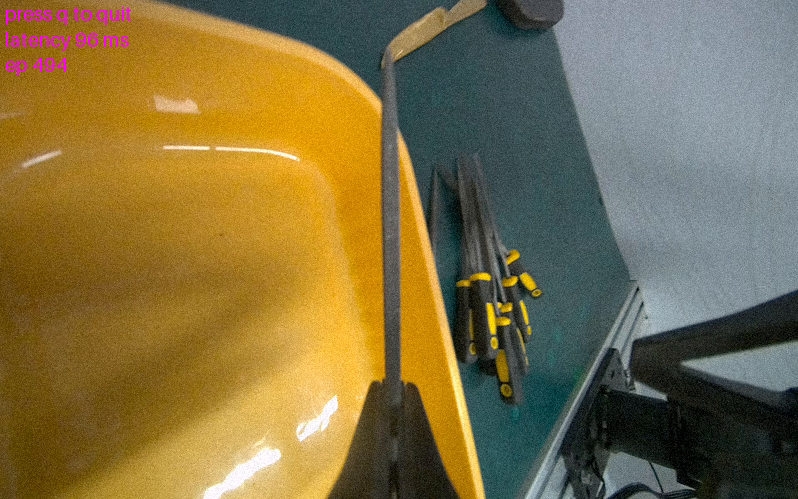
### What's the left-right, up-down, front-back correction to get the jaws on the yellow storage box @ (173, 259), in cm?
9.9 left / 2.6 up / 4.5 forward

